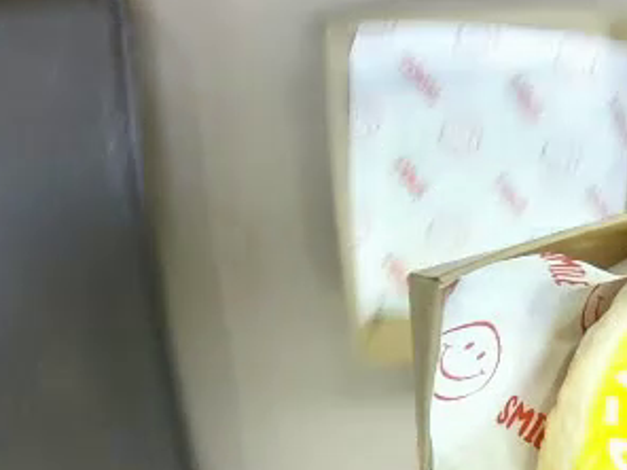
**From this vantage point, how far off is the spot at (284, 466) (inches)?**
14.6 inches

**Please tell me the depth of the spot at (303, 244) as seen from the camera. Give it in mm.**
341 millimetres

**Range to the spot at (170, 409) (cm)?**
36.2 centimetres

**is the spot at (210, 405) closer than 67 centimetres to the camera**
Yep

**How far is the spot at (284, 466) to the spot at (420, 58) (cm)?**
20.6 centimetres

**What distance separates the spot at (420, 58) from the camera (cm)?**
31.6 centimetres

